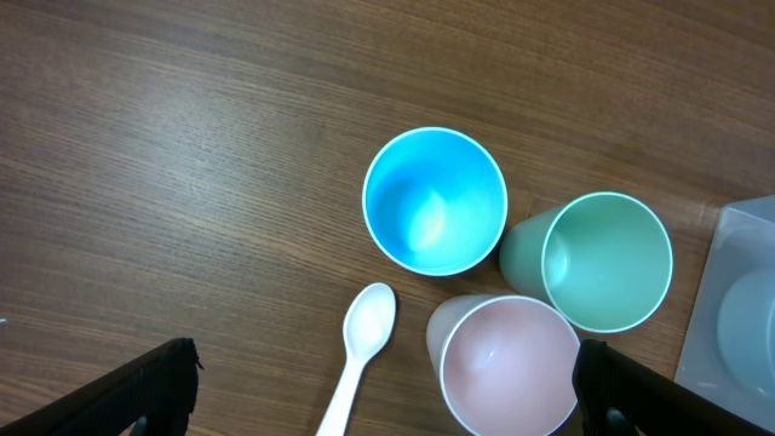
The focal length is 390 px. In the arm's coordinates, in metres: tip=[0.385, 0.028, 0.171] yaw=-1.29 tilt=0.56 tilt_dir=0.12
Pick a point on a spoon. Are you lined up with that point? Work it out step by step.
Spoon: at (369, 316)
Going straight down, the gripper lands at: (359, 292)
Gap right in the image ≈ 0.008 m
Gap up in the image ≈ -0.017 m
Image right, in the arm's axes = (cos(yaw), sin(yaw)) = (cos(-1.29), sin(-1.29)) = (0.277, -0.961)
Image up, in the arm's axes = (-sin(yaw), cos(yaw)) = (0.961, 0.277)
Move = gap right × image right + gap up × image up = 0.008 × (0.277, -0.961) + (-0.017) × (0.961, 0.277) = (-0.014, -0.012) m
Goal = tip + move = (0.385, 0.028) + (-0.014, -0.012) = (0.371, 0.016) m
Distance to move = √((-0.014)² + (-0.012)²) = 0.018 m
Lined up (within 0.02 m)? 0.018 < 0.02, so yes
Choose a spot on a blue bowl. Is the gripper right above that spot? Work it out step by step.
Blue bowl: at (434, 185)
Going straight down, the gripper lands at: (359, 292)
Gap right in the image ≈ 0.051 m
Gap up in the image ≈ 0.075 m
Image right, in the arm's axes = (cos(yaw), sin(yaw)) = (cos(-1.29), sin(-1.29)) = (0.277, -0.961)
Image up, in the arm's axes = (-sin(yaw), cos(yaw)) = (0.961, 0.277)
Move = gap right × image right + gap up × image up = 0.051 × (0.277, -0.961) + 0.075 × (0.961, 0.277) = (0.086, -0.028) m
Goal = tip + move = (0.385, 0.028) + (0.086, -0.028) = (0.471, 0.000) m
Distance to move = √(0.086² + (-0.028)²) = 0.090 m
Lined up (within 0.02 m)? 0.090 ≥ 0.02, so no
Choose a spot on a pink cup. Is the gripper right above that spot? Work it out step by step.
Pink cup: at (501, 338)
Going straight down, the gripper lands at: (359, 292)
Gap right in the image ≈ 0.092 m
Gap up in the image ≈ -0.028 m
Image right, in the arm's axes = (cos(yaw), sin(yaw)) = (cos(-1.29), sin(-1.29)) = (0.277, -0.961)
Image up, in the arm's axes = (-sin(yaw), cos(yaw)) = (0.961, 0.277)
Move = gap right × image right + gap up × image up = 0.092 × (0.277, -0.961) + (-0.028) × (0.961, 0.277) = (-0.001, -0.096) m
Goal = tip + move = (0.385, 0.028) + (-0.001, -0.096) = (0.384, -0.068) m
Distance to move = √((-0.001)² + (-0.096)²) = 0.096 m
Lined up (within 0.02 m)? 0.096 ≥ 0.02, so no
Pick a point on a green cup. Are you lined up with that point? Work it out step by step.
Green cup: at (587, 253)
Going straight down, the gripper lands at: (359, 292)
Gap right in the image ≈ 0.159 m
Gap up in the image ≈ 0.028 m
Image right, in the arm's axes = (cos(yaw), sin(yaw)) = (cos(-1.29), sin(-1.29)) = (0.277, -0.961)
Image up, in the arm's axes = (-sin(yaw), cos(yaw)) = (0.961, 0.277)
Move = gap right × image right + gap up × image up = 0.159 × (0.277, -0.961) + 0.028 × (0.961, 0.277) = (0.071, -0.145) m
Goal = tip + move = (0.385, 0.028) + (0.071, -0.145) = (0.456, -0.117) m
Distance to move = √(0.071² + (-0.145)²) = 0.161 m
Lined up (within 0.02 m)? 0.161 ≥ 0.02, so no
